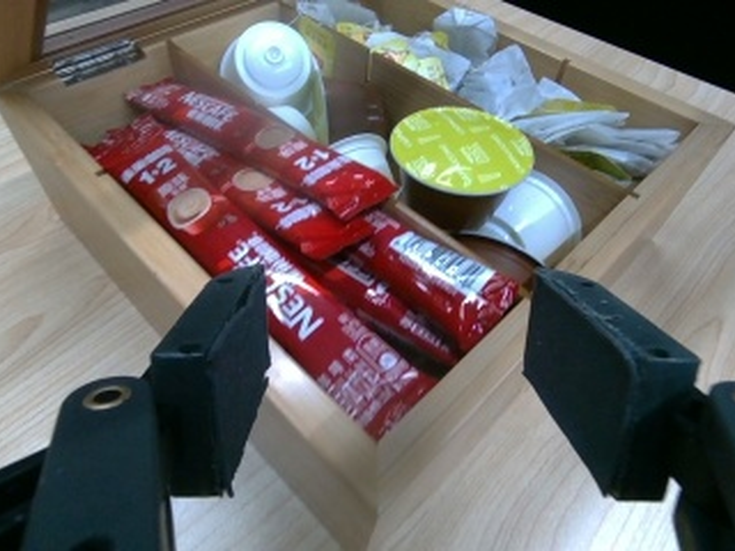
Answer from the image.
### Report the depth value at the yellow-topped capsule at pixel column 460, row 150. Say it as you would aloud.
eighteen centimetres

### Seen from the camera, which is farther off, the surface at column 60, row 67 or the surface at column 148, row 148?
the surface at column 60, row 67

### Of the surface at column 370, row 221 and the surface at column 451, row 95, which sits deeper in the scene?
the surface at column 451, row 95

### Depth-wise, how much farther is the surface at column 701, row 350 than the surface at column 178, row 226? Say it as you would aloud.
eight centimetres

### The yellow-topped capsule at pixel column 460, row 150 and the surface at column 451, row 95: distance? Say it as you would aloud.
five centimetres

